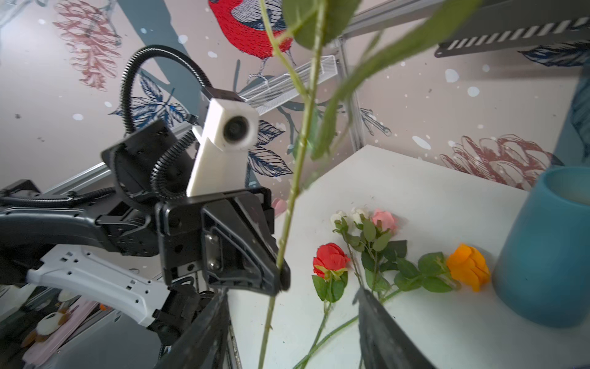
1. the spot where the stem near (326, 310) is: what camera-relative move (left/right, up/down, forward/back) gets the red rose near (330, 260) there? [m]
0.015 to the left, 0.082 down, 0.040 back
2. Which horizontal direction in the frame leads the blue vase to the red rose?
left
3. Destination is the blue vase. Moving the red rose there: closer to the camera or farther from the camera?
closer
